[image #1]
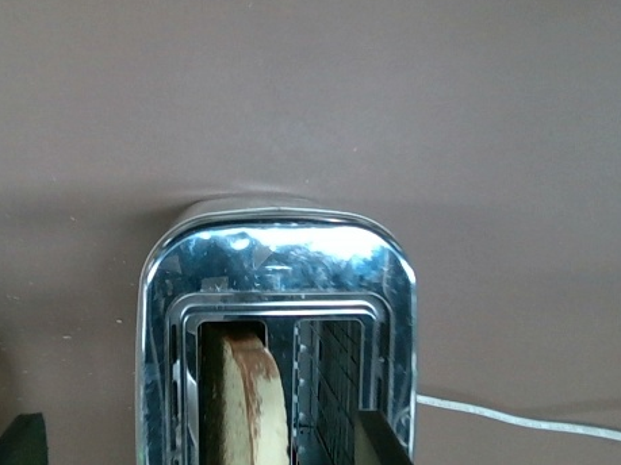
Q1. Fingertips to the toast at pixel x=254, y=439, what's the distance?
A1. 9.0 cm.

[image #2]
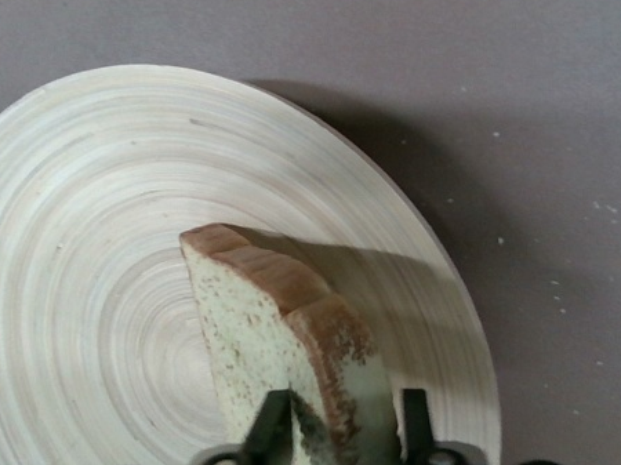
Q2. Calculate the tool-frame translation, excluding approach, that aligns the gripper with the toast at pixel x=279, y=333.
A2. Left 1.8 cm / up 3.0 cm.

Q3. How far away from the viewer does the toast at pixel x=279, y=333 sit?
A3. 15.1 cm.

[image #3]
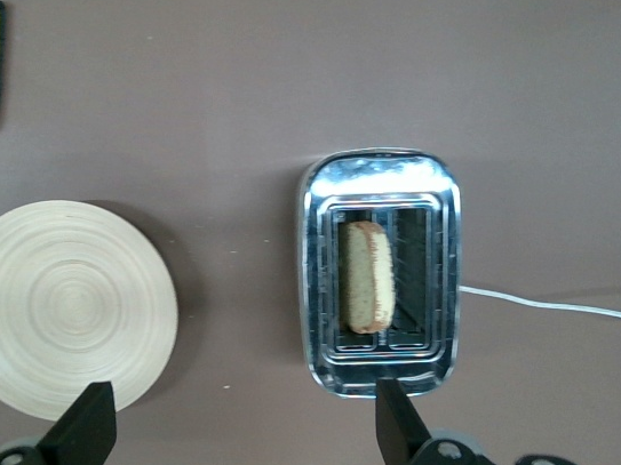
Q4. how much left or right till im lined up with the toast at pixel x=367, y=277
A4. Right 9.7 cm.

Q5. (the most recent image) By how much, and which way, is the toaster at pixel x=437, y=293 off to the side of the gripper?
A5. Right 17.4 cm.

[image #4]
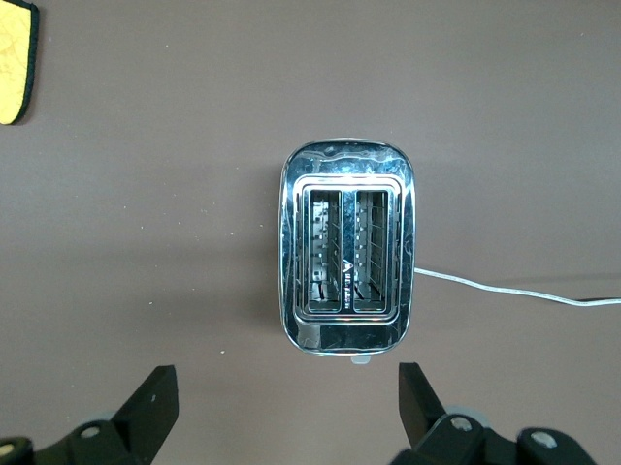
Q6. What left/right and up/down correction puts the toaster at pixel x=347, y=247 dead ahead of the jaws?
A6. Right 5.2 cm / up 1.4 cm.

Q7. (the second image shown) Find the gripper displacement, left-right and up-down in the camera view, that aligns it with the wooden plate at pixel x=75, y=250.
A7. Left 14.0 cm / up 3.5 cm.

